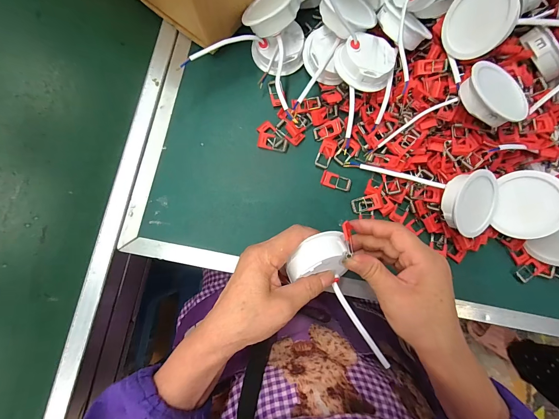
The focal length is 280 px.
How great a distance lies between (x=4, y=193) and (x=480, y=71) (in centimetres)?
54.8

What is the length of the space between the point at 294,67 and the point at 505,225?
1.025 ft

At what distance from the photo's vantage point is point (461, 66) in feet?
1.06

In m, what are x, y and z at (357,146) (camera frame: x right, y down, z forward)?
(0.096, -0.078, 0.348)

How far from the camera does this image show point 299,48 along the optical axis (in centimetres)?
34.8

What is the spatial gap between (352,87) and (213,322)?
0.29 m

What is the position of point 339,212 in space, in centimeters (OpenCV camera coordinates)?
(7.2, 0.3, 34.0)

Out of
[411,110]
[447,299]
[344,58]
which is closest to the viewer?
[447,299]

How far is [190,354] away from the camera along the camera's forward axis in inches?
8.93

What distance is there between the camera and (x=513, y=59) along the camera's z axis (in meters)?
0.31

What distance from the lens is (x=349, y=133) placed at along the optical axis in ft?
1.09

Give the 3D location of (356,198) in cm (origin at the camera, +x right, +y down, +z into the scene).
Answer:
(9.4, -1.3, 34.2)

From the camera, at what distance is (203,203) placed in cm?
34.2

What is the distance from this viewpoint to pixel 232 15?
33.1 cm

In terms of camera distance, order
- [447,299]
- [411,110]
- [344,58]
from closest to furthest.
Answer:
[447,299], [344,58], [411,110]

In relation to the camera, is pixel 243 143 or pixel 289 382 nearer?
pixel 289 382

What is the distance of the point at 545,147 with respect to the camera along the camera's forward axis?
1.034 ft

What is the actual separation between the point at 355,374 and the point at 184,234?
0.24 metres

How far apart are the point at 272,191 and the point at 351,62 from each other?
16.9cm

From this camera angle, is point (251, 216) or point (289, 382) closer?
point (289, 382)

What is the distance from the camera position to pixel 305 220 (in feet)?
1.11

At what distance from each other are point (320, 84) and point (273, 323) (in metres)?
0.29
